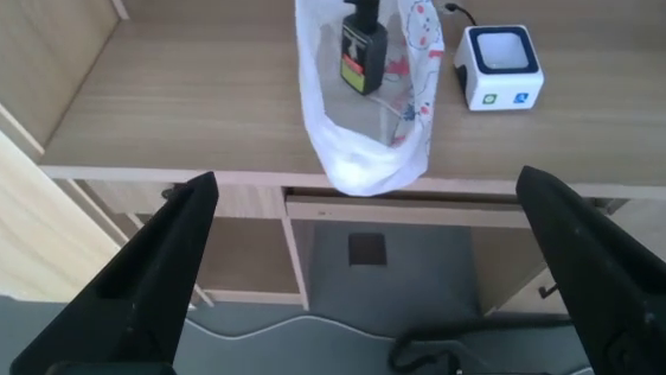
1. Not the pixel distance, the real one: how far is point (238,19) from point (444,245), in mm? Format: JSON
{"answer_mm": 883}
2. Which object, point (436,240) or point (305,358), has more distance to the camera? Format: JSON
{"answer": "point (436,240)"}
3. Does point (363,48) lie beyond 210 mm of the camera? Format: JSON
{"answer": true}
4. Okay, how far behind point (261,103) does point (444,245) sit, in mm? Format: JSON
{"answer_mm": 659}
